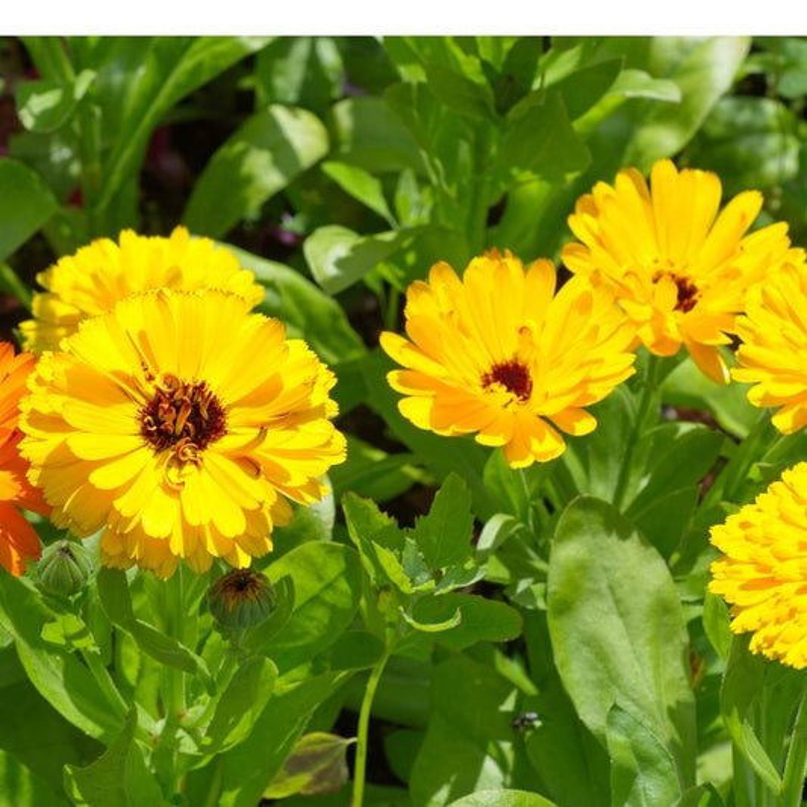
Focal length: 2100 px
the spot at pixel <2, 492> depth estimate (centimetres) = 39.9
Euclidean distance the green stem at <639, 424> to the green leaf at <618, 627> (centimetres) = 5.5
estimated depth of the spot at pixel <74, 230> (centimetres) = 66.3
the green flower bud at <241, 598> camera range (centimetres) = 40.1
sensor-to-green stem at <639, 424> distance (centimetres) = 51.7
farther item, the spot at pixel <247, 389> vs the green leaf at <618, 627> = green leaf at <618, 627>
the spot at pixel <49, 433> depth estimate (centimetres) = 39.2
